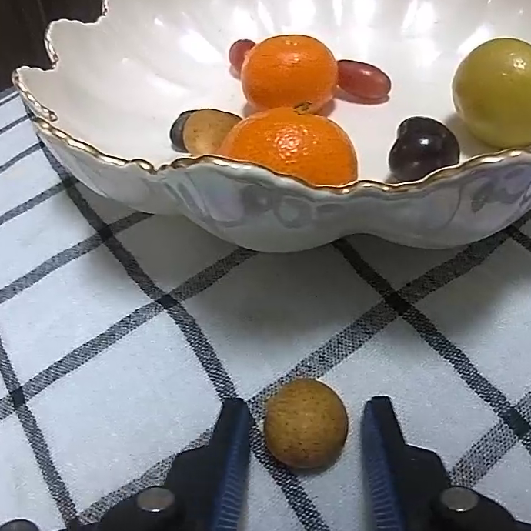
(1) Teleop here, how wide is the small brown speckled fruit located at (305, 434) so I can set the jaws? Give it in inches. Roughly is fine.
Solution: approximately 1 in
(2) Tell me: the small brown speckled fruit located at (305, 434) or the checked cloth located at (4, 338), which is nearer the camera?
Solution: the small brown speckled fruit
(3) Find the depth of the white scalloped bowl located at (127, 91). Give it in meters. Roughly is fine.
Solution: approximately 0.21 m
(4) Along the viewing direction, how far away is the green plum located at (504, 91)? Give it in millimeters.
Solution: approximately 161 mm
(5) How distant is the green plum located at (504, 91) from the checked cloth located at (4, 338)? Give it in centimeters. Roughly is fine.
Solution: approximately 21 cm
